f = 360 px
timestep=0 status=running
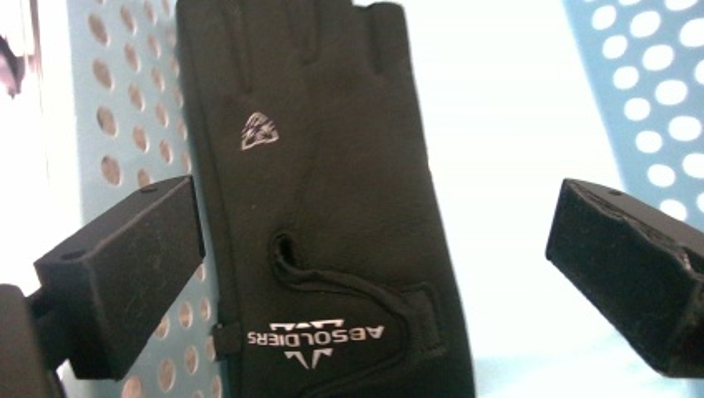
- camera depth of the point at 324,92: 144 millimeters
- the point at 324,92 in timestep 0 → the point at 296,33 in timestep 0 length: 27 millimeters
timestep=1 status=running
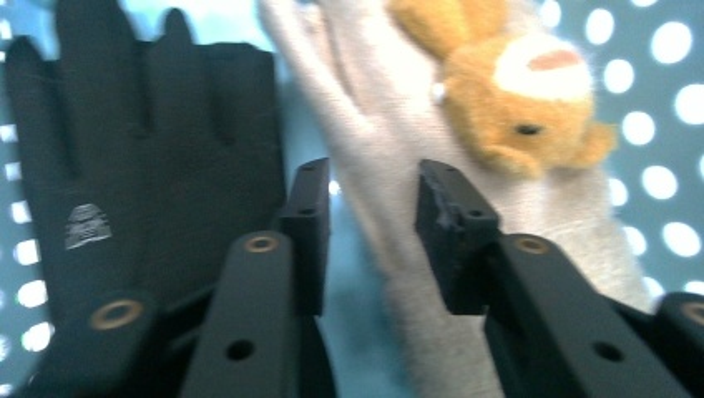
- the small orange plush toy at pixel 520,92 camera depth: 87 millimeters
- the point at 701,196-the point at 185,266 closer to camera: the point at 701,196
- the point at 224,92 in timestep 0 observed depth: 142 millimeters
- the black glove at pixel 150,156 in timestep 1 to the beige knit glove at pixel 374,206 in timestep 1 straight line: 76 millimeters
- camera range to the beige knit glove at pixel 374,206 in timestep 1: 116 millimeters
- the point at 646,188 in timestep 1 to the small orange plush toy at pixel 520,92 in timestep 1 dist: 44 millimeters
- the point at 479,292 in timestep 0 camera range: 156 millimeters
